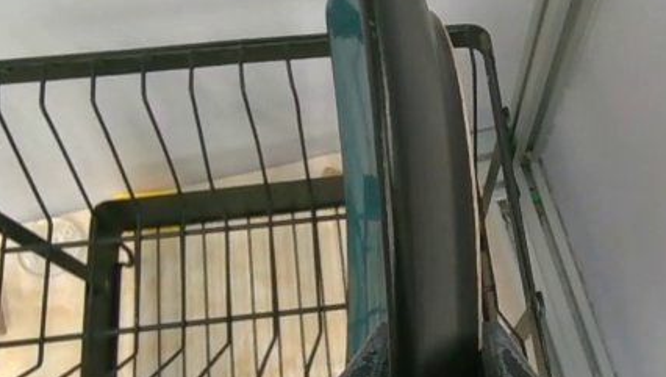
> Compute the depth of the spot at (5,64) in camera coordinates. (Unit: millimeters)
Close to 364 mm.
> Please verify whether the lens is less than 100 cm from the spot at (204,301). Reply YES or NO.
YES
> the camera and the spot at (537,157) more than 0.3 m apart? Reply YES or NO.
YES
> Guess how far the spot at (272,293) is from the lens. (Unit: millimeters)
The spot at (272,293) sits about 533 mm away.
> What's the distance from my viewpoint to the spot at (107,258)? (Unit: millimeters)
It's roughly 540 mm from the lens.
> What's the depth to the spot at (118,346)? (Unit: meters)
About 0.532 m.
